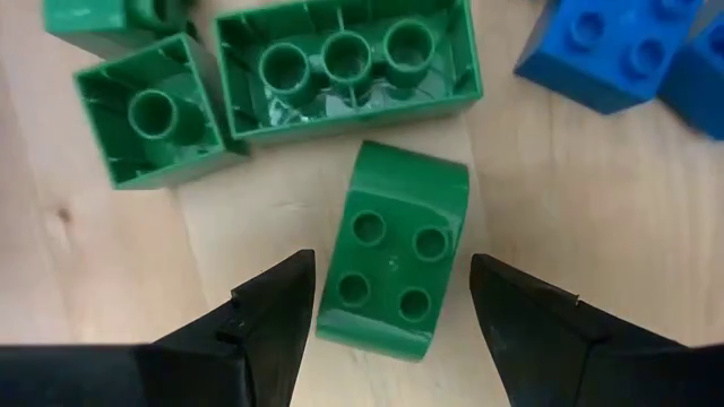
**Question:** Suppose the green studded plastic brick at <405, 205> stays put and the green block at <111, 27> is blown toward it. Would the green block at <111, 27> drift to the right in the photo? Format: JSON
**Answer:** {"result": "yes"}

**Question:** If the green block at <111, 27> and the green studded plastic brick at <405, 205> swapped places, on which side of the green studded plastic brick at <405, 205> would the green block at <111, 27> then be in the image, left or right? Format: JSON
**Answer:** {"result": "right"}

